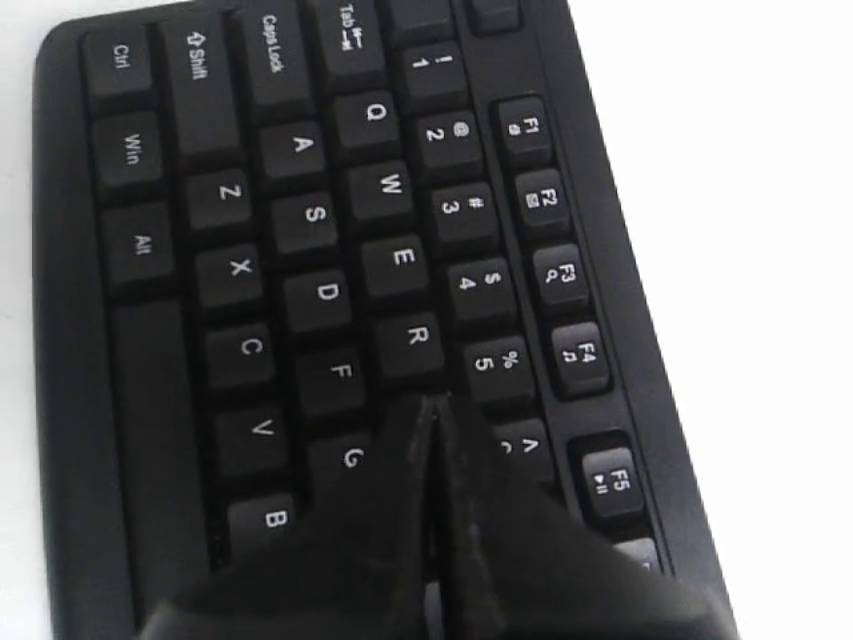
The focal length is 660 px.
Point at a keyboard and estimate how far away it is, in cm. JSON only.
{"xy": [315, 210], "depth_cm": 15.6}
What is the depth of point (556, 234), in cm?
15.7
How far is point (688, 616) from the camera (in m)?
0.051
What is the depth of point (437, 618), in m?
0.137
